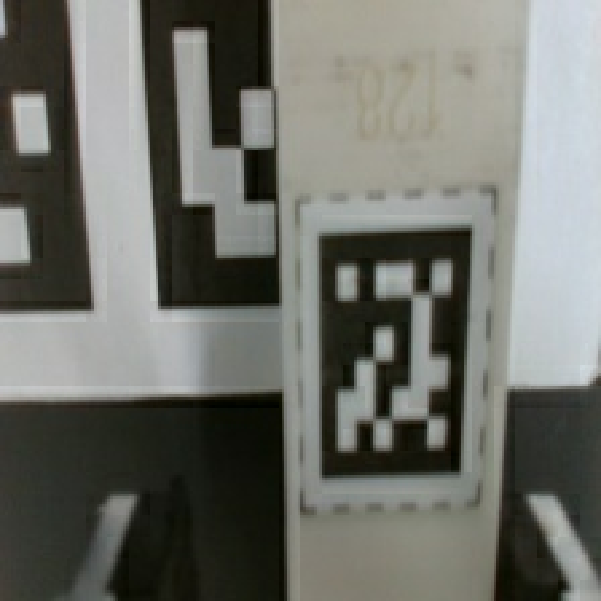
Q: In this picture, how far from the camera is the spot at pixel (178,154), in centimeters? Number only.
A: 8.4
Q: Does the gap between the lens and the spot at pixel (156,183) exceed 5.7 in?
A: Nope
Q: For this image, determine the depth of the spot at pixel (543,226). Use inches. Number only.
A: 3.4
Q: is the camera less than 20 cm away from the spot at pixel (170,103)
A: Yep
